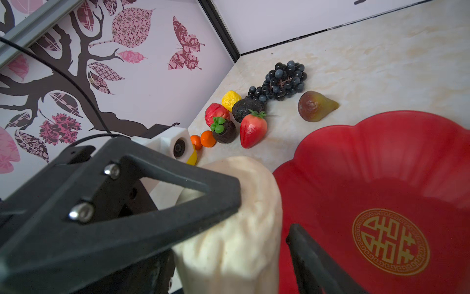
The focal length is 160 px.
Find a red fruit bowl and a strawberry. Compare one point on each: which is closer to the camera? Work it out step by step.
Red fruit bowl: pixel (374, 180), depth ≈ 21.4 cm
Strawberry: pixel (253, 128), depth ≈ 34.9 cm
Compare the depths: 21.4 < 34.9
Closer to the camera: red fruit bowl
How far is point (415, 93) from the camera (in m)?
0.245
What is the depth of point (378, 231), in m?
0.187
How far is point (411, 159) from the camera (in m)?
0.191
